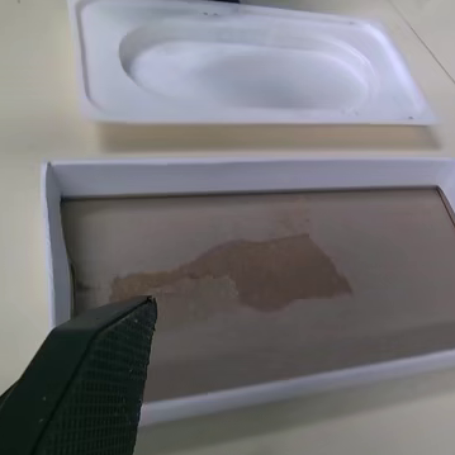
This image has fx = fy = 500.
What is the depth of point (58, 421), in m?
0.062
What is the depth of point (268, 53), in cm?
28.4
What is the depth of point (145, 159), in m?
0.216
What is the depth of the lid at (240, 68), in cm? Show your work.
Real size ≈ 18.7 cm
Edges: (76, 52), (415, 86)
Size in the image = sqrt((415 - 76)^2 + (86 - 52)^2) = 341 px
Distance = focal length * real size / size in the image = 500 * 18.7 / 341 = 27.4 cm
